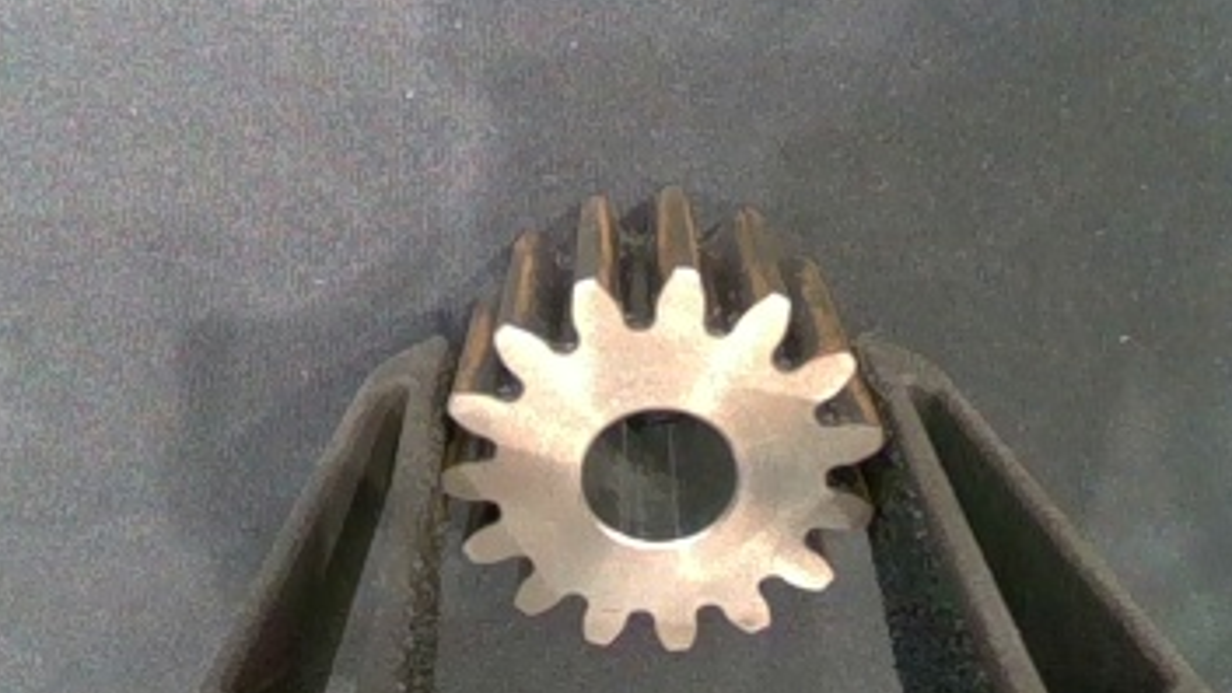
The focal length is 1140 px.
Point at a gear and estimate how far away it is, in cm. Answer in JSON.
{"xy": [729, 358], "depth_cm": 10.2}
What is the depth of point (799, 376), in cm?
10.2
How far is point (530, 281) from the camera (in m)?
0.11
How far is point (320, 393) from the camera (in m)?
0.14
